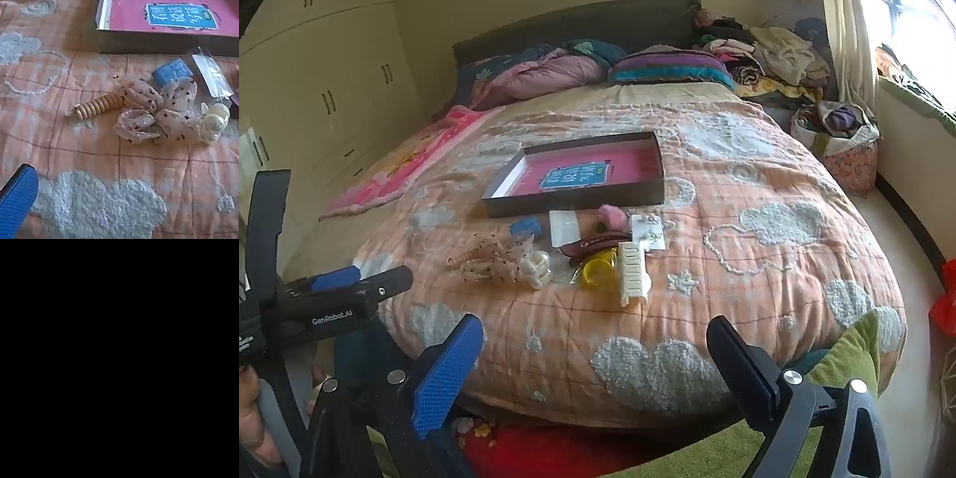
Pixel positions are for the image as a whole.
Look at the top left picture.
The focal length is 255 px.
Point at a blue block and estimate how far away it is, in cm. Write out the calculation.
Position in the image: (173, 73)
Edge pixels: (153, 78), (188, 66)
Apparent size = sqrt((188 - 153)**2 + (78 - 66)**2) = 37 px
Real size ~ 4.7 cm
Depth = focal length * real size / apparent size = 255 * 4.7 / 37 = 32.4 cm
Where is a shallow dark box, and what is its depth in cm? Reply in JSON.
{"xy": [183, 43], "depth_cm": 34.9}
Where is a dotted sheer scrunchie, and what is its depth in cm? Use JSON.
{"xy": [161, 111], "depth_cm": 26.8}
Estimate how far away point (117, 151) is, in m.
0.266
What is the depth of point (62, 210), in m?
0.234
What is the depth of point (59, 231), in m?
0.228
